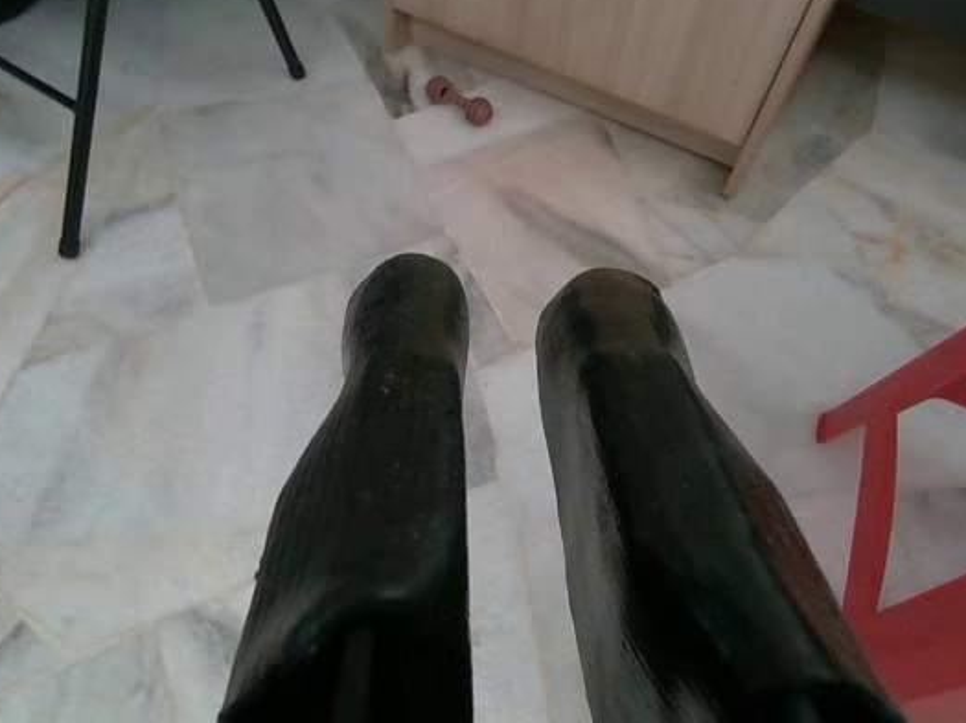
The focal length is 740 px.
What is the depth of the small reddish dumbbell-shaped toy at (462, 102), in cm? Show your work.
True size ~ 11.2 cm
Opposite edges: (427, 83), (491, 119)
Size in the image = sqrt((491 - 427)**2 + (119 - 83)**2) = 73 px
Distance from the camera = focal length * true size / size in the image = 740 * 11.2 / 73 = 113.5 cm
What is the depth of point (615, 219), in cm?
97.4
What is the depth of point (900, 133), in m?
1.078
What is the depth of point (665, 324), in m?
0.096
